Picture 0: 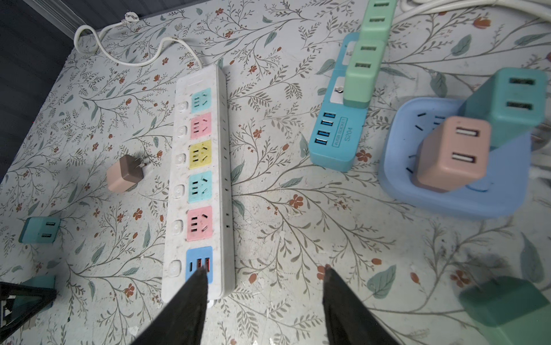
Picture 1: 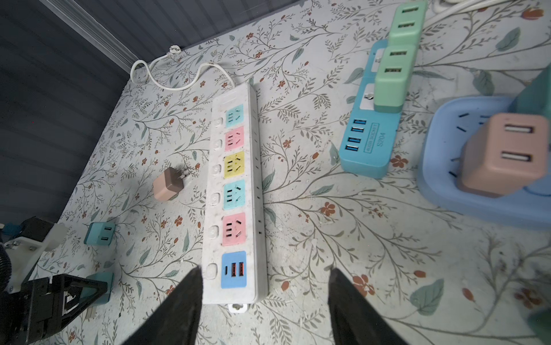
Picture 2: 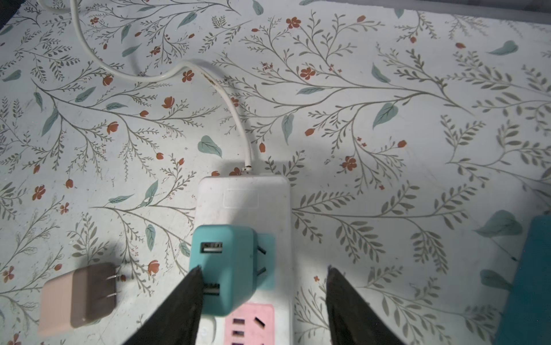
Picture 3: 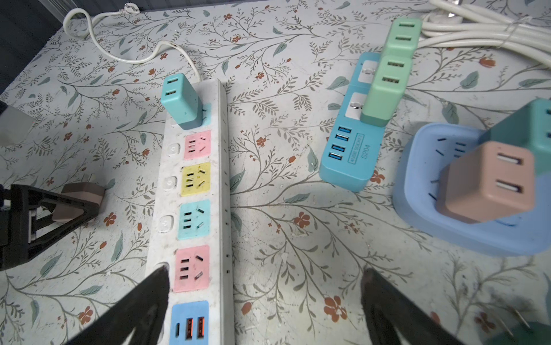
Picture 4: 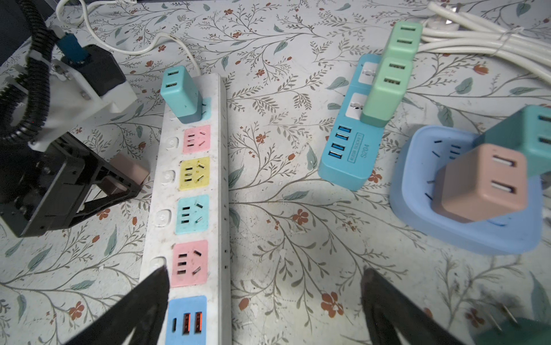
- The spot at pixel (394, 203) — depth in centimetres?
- That's 18.6 centimeters.
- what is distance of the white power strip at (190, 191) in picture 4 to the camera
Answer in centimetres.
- 20.4 centimeters.
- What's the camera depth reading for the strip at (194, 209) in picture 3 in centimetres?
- About 20.0 centimeters from the camera.
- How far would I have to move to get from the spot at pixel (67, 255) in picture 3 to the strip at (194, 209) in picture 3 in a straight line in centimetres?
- Looks like 18.8 centimeters.
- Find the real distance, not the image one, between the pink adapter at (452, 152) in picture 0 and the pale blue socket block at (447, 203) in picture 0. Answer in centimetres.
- Looks like 5.3 centimeters.
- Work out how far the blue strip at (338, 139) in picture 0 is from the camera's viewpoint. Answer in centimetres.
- I'd estimate 20.5 centimeters.
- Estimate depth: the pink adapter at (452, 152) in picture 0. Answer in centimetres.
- That's 12.9 centimeters.
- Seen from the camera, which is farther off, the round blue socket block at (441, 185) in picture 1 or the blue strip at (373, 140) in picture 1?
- Probably the blue strip.
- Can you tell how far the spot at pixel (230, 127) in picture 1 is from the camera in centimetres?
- Its depth is about 30.9 centimeters.
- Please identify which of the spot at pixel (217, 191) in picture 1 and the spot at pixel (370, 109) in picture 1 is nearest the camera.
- Pretty sure it's the spot at pixel (370, 109) in picture 1.
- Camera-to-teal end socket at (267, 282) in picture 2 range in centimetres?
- Roughly 13.4 centimeters.
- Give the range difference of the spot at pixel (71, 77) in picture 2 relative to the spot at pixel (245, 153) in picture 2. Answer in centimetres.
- 7.3 centimeters behind.
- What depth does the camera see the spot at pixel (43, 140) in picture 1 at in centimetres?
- Somewhere near 52.2 centimeters.
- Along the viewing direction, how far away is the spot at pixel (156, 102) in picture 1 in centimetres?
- Roughly 51.9 centimeters from the viewpoint.
